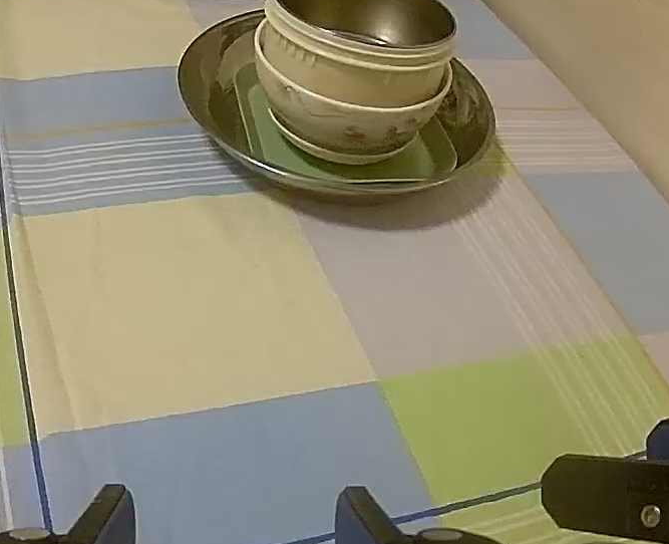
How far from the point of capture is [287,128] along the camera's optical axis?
459 mm

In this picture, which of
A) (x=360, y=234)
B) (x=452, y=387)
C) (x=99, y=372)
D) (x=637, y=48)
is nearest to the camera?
(x=99, y=372)

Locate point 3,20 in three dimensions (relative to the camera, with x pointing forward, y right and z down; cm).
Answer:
(54.9, -26.5, -21.2)

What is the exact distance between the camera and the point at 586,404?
39.2 centimetres

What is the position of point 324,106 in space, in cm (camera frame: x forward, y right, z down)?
(41.8, -0.5, -9.3)

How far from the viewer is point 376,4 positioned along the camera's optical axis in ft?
1.538

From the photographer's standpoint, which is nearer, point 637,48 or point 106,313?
point 106,313

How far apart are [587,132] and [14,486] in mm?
492

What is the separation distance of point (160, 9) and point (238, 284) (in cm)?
30.8

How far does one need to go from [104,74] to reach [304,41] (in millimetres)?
188

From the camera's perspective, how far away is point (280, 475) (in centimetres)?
33.1

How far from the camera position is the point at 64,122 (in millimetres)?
472

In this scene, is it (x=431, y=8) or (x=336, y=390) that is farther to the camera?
(x=431, y=8)

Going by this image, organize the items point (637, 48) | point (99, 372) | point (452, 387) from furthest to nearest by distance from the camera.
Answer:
point (637, 48), point (452, 387), point (99, 372)

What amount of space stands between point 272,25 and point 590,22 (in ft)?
1.035

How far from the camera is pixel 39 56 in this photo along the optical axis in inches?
20.49

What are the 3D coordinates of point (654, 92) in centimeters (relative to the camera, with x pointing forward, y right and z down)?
(54.1, 25.4, -14.2)

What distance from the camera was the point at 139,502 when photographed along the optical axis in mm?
309

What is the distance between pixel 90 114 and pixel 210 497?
28.6 cm

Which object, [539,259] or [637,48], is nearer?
[539,259]

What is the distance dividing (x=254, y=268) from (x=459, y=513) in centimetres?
17.4

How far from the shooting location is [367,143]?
1.457 ft

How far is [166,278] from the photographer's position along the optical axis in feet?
1.307
